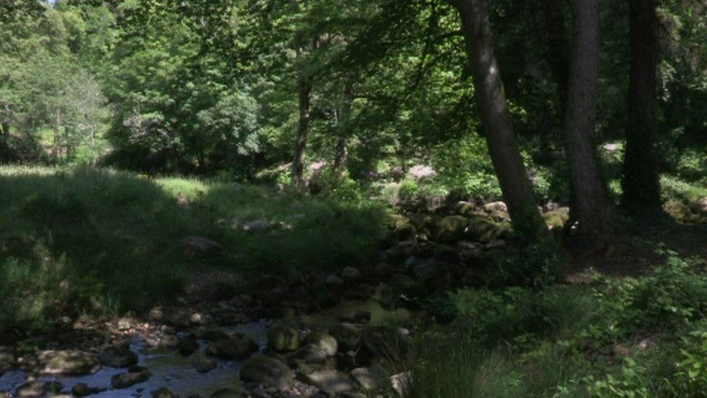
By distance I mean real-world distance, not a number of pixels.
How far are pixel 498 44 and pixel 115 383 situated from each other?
10.2m

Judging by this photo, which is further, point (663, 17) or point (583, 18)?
point (663, 17)

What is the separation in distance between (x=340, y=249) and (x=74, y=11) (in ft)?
142

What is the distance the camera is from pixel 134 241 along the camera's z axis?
578 inches

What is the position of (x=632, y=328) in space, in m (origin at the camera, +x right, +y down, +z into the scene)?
(2.58, 1.20, 7.26)

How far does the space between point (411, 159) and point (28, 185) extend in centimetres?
1161

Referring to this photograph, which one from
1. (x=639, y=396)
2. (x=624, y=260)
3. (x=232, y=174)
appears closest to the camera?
(x=639, y=396)

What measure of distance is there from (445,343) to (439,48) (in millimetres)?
11335

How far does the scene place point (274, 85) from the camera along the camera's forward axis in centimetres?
2331

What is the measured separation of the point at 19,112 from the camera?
115ft

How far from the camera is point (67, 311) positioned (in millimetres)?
12125

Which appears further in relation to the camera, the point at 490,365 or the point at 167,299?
the point at 167,299

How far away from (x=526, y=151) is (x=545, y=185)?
384cm

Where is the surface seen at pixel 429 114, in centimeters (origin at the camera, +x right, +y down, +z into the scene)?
(165, -181, 1691)

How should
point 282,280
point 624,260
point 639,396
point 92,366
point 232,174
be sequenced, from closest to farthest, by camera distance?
point 639,396 < point 92,366 < point 624,260 < point 282,280 < point 232,174

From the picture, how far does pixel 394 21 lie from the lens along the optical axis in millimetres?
14492

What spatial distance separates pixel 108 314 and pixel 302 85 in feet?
31.4

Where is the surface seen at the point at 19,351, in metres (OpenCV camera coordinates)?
(-4.47, 2.05, 10.48)

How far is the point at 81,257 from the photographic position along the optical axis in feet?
44.1

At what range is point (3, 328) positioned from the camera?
10984 mm

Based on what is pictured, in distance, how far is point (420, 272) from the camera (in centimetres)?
1556

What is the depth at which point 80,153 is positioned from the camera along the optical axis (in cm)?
3816

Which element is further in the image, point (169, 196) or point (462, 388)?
point (169, 196)
